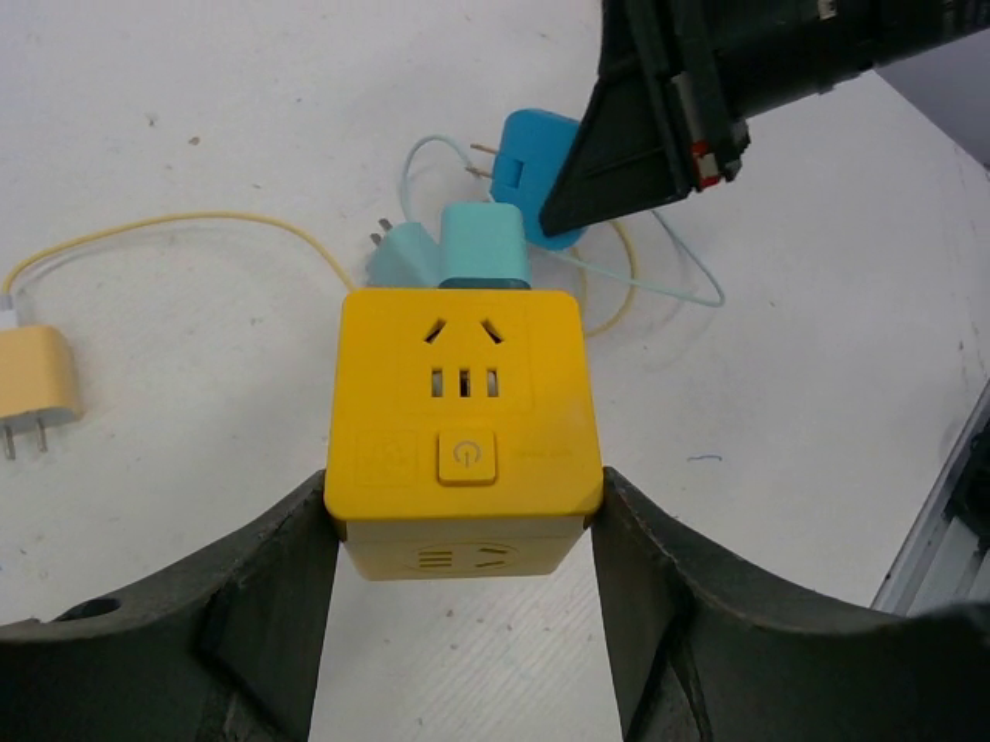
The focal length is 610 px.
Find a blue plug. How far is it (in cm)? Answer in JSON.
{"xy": [537, 138], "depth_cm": 30.1}
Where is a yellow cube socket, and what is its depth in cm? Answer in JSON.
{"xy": [466, 459], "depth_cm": 12.5}
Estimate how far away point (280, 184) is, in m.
0.36
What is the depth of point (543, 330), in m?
0.14
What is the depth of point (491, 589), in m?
0.31
